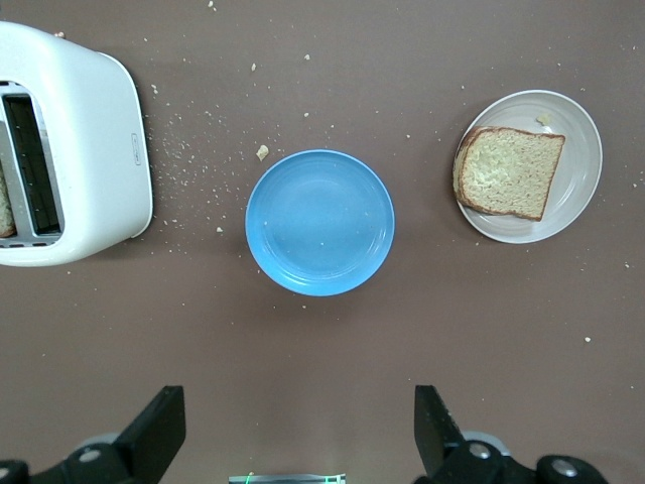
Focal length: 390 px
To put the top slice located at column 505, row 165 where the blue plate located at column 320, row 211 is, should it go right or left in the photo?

Left.

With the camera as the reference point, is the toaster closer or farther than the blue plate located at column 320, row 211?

Closer.

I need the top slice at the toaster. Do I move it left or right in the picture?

Left.

